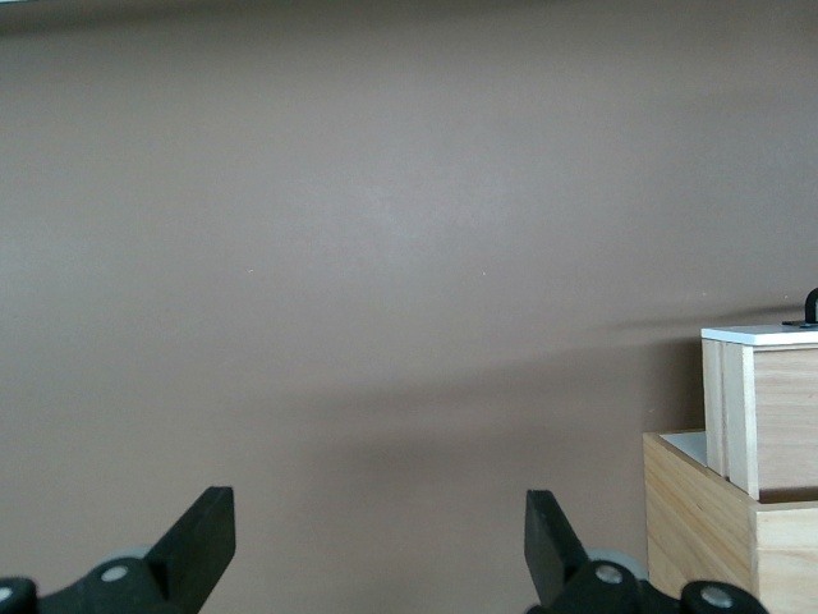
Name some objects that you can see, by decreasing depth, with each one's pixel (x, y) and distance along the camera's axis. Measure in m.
light wooden box: [701, 525], 0.467 m
light wooden box: [761, 383], 0.404 m

